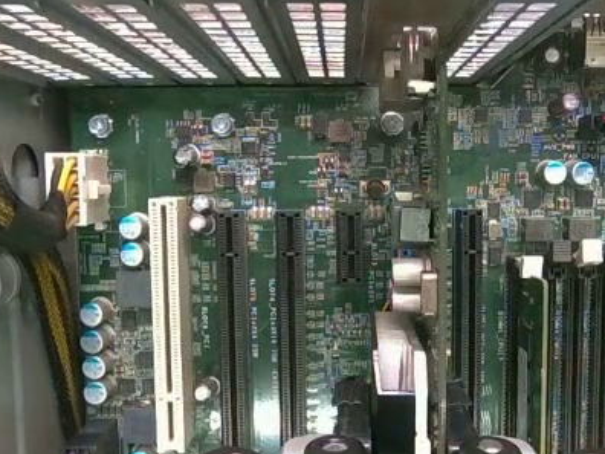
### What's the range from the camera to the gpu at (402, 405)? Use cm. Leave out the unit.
11.9

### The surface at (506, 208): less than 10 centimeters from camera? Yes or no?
no

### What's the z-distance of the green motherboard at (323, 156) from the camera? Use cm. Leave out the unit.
20.9

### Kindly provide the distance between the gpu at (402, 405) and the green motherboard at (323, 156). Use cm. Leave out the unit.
10.9

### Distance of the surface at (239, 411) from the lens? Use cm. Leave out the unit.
21.5

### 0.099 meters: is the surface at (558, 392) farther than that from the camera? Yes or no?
yes

